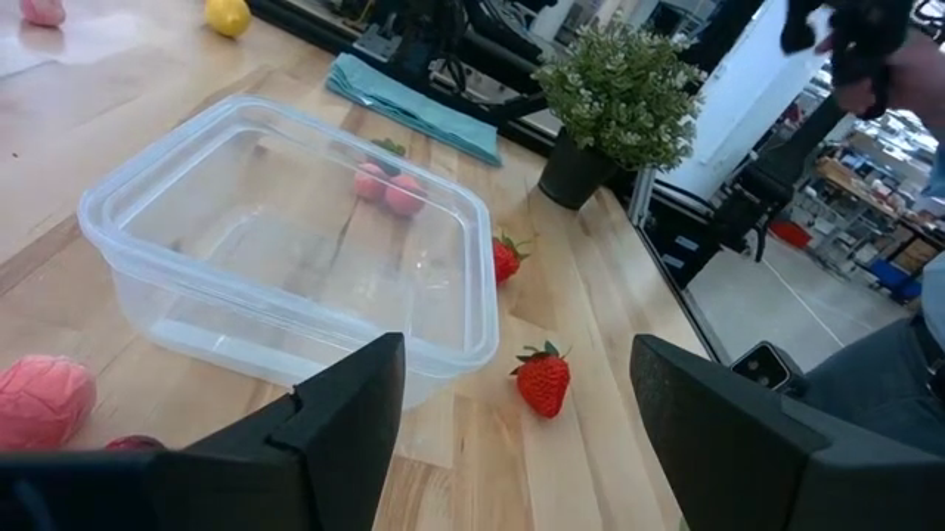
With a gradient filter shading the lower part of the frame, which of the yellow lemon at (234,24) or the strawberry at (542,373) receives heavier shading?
the strawberry
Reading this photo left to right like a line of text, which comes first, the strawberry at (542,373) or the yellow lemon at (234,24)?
the yellow lemon
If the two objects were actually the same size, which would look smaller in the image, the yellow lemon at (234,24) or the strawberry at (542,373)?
the yellow lemon
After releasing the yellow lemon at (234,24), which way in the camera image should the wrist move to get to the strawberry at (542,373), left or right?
right
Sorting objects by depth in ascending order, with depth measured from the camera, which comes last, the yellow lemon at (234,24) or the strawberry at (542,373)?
the yellow lemon
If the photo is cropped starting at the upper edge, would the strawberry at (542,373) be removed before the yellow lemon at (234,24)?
no
